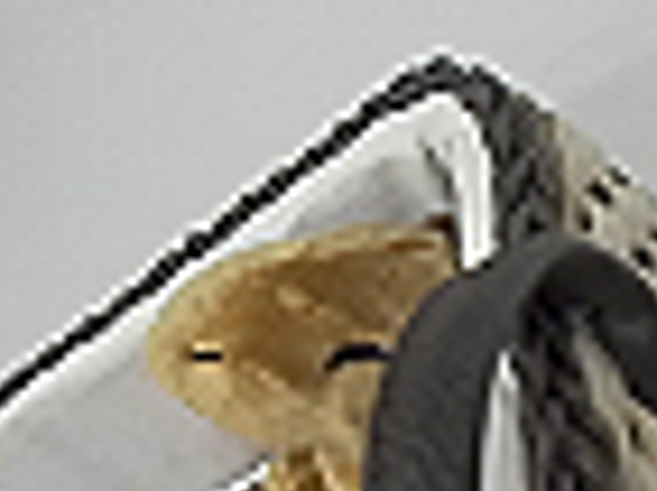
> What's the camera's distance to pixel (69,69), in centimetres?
The depth is 59.0 centimetres.
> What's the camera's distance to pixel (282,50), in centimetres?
The depth is 49.8 centimetres.
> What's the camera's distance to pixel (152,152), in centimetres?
The depth is 59.9 centimetres.
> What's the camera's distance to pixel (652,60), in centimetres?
The depth is 39.9 centimetres.
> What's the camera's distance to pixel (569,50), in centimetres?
The depth is 41.5 centimetres.
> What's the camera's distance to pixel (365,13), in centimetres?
The depth is 45.8 centimetres.
